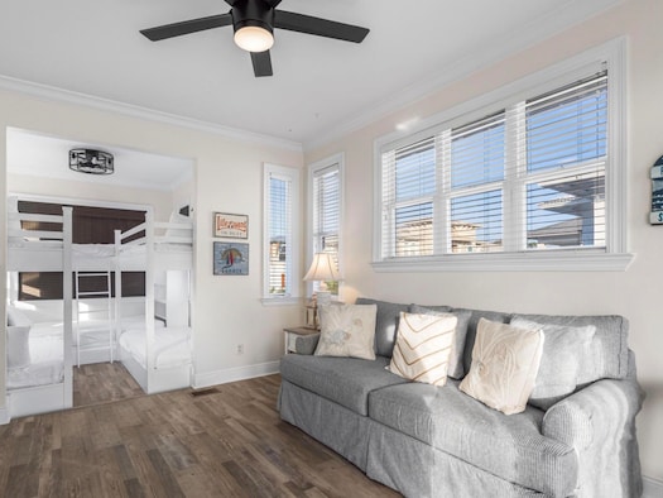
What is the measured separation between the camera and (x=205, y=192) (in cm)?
424

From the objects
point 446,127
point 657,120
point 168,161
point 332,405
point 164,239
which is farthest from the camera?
point 168,161

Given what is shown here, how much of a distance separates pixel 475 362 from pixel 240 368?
289 centimetres

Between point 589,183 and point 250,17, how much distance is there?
2158 mm

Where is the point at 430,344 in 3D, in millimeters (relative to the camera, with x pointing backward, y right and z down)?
(-2599, 637, 620)

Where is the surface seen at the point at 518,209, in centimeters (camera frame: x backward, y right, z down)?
(-281, 131, -28)

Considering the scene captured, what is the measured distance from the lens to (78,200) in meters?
5.81

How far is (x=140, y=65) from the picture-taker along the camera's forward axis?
119 inches

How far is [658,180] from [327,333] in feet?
7.63

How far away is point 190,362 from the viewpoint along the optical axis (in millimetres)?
4163

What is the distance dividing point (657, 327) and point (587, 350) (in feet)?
1.27

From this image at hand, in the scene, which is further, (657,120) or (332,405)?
(332,405)

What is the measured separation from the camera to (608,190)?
2326 mm

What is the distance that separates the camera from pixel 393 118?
3.77 m

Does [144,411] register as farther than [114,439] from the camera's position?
Yes

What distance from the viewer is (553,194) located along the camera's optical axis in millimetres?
2625

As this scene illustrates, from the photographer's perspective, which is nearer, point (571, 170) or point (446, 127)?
point (571, 170)

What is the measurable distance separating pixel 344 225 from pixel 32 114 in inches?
119

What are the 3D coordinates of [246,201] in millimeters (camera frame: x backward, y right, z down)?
(-4555, -980, -546)

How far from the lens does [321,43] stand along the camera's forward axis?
2792 mm

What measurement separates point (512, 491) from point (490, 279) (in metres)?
1.46

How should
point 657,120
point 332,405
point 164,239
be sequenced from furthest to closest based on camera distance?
point 164,239, point 332,405, point 657,120

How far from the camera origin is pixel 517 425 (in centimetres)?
189
